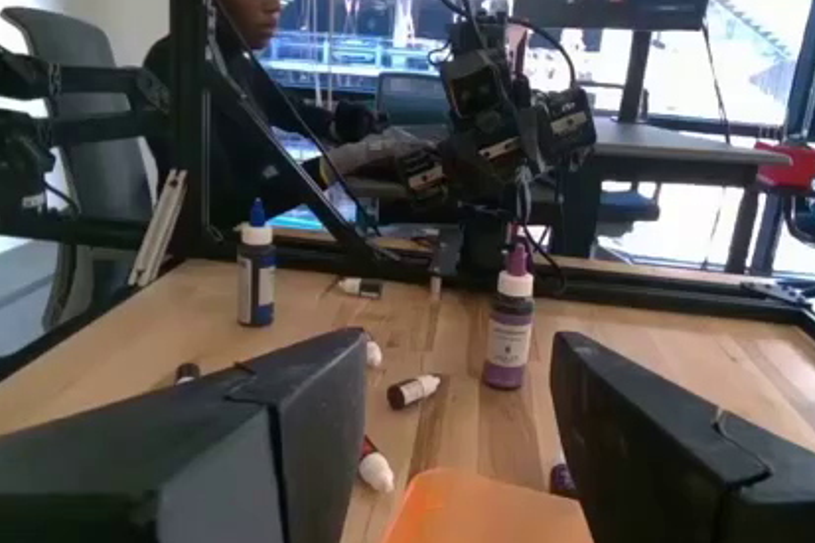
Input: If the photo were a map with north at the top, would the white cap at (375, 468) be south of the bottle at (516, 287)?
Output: yes
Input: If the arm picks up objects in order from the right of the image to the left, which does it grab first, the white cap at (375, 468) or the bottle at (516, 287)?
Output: the bottle
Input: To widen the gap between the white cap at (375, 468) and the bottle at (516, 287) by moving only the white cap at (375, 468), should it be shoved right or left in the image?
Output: left
